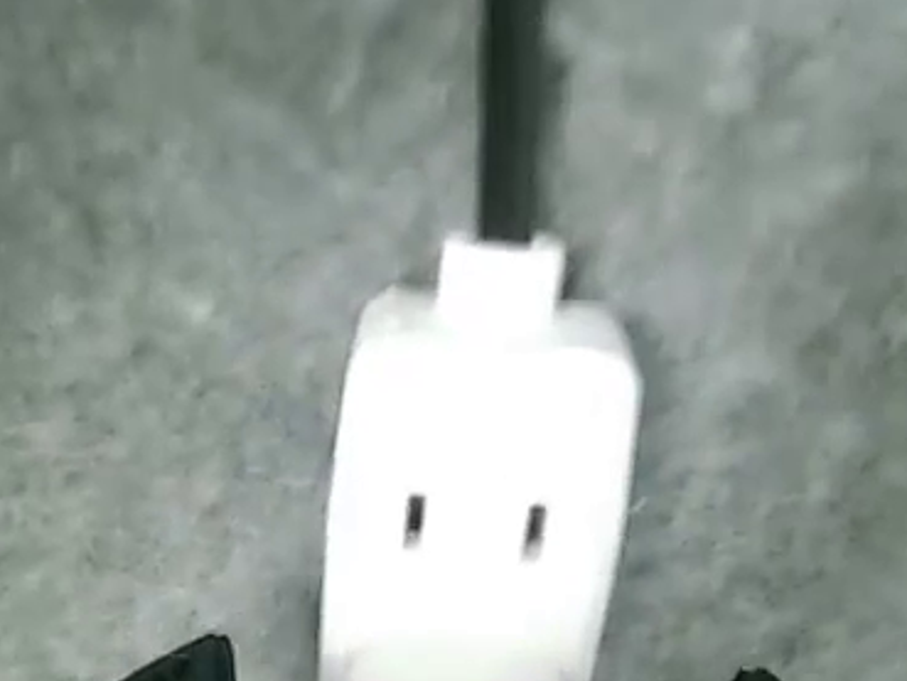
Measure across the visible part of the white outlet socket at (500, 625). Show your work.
True size ≈ 3.0 cm
Edges: (321, 601), (598, 639)
Size in the image = √((598 - 321)² + (639 - 601)²) = 280 px
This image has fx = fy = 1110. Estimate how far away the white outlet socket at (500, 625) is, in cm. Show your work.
Depth = focal length · true size / size in the image = 1110 · 3.0 / 280 = 11.9 cm
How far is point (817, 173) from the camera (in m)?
0.110
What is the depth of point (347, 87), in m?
0.108
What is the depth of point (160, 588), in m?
0.140
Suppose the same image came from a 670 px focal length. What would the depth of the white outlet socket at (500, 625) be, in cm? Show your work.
Depth = focal length · true size / size in the image = 670 · 3.0 / 280 = 7.2 cm
